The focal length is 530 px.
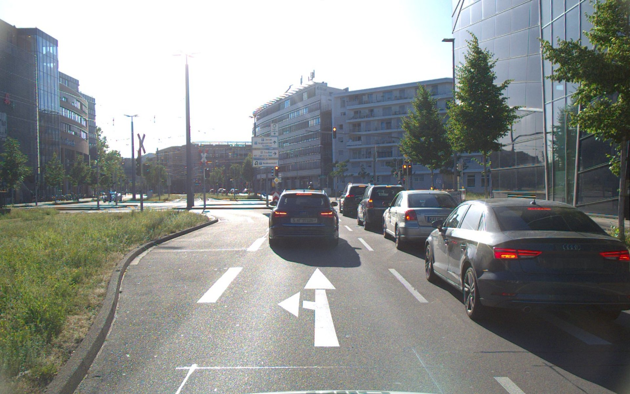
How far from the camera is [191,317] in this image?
20.5 feet

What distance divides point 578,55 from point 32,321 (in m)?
11.8

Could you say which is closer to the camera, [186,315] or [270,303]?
[186,315]

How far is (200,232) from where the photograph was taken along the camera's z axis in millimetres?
18511

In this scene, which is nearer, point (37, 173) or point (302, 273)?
point (302, 273)

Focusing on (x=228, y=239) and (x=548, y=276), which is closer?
(x=548, y=276)

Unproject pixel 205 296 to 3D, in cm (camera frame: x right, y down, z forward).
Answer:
(-161, 137, 744)

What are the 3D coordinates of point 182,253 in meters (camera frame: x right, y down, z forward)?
(-3.21, 1.32, 12.35)

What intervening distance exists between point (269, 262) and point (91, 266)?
11.0ft

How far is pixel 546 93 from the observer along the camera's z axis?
26.8 m

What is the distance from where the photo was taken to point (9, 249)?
11452 mm

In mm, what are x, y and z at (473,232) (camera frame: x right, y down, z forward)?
(2018, 480, 6961)

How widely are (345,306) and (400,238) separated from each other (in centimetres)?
700

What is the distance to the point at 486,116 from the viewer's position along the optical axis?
22.2 metres

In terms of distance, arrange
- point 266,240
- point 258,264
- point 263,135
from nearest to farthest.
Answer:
point 258,264 < point 266,240 < point 263,135

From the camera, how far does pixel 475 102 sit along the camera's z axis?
71.6ft

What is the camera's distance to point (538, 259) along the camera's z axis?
5678 millimetres

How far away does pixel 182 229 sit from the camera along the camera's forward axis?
18.7m

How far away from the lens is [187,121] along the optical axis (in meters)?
44.7

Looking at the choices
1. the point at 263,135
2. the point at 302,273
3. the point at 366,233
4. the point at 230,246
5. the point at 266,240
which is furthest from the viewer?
the point at 263,135

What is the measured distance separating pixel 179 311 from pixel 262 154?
33411 millimetres

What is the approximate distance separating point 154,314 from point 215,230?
42.6 ft

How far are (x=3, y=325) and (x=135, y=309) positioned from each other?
1.53 meters
